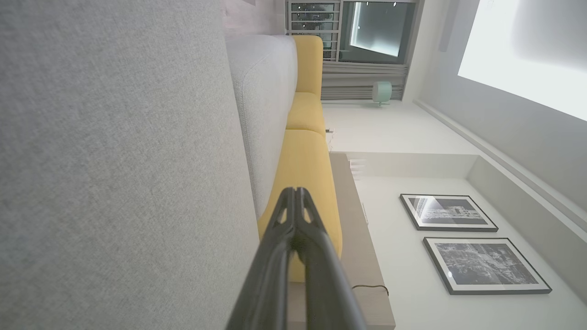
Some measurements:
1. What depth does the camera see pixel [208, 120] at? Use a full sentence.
Pixel [208, 120] is at a depth of 284 mm.
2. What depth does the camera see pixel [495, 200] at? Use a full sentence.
Pixel [495, 200] is at a depth of 1813 mm.
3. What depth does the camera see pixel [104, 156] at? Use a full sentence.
Pixel [104, 156] is at a depth of 140 mm.
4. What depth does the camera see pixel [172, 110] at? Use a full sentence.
Pixel [172, 110] is at a depth of 209 mm.
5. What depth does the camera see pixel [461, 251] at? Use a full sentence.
Pixel [461, 251] is at a depth of 1435 mm.
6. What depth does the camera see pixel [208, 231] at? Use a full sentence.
Pixel [208, 231] is at a depth of 281 mm.
